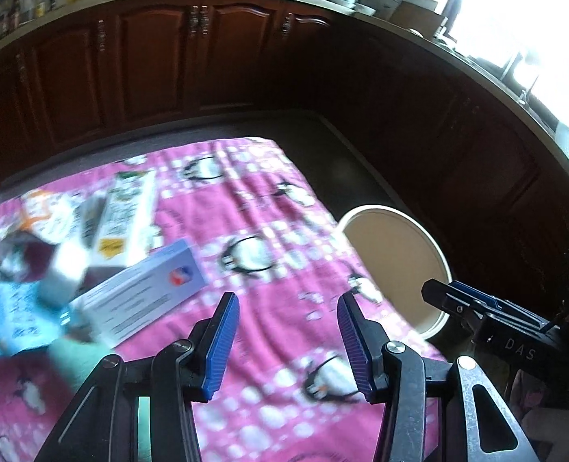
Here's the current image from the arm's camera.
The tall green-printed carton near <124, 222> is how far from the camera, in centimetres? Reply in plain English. Looking through the camera, the tall green-printed carton near <124, 222> is about 19.7 centimetres away.
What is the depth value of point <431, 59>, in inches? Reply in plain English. In camera coordinates, point <431, 59> has a depth of 28.8 inches.
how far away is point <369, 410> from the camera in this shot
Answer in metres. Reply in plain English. Seen from the camera, point <369, 410> lies at a depth of 0.155 metres.
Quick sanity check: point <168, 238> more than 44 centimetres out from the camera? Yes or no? no
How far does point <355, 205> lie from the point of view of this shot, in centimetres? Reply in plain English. From the lens, point <355, 205> is about 112.4 centimetres away.
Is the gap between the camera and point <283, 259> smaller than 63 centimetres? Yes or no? yes
